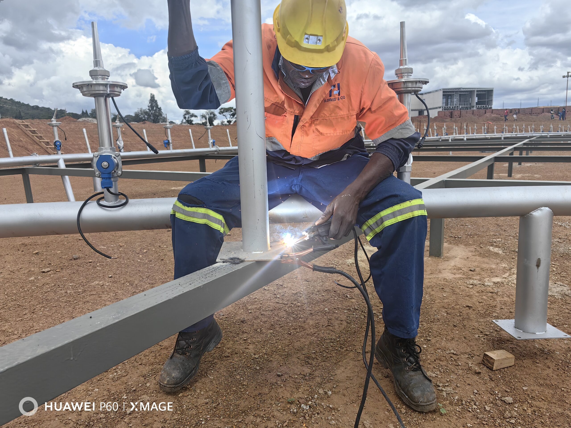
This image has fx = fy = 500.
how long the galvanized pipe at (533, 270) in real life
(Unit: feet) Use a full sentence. The longest visible dimension of the galvanized pipe at (533, 270) is 1.3 feet.
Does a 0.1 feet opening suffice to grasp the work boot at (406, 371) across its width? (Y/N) N
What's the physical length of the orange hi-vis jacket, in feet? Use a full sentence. The longest measurement of the orange hi-vis jacket is around 2.6 feet.
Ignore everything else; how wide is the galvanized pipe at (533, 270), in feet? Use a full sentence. In reality, the galvanized pipe at (533, 270) is 0.3 feet wide.
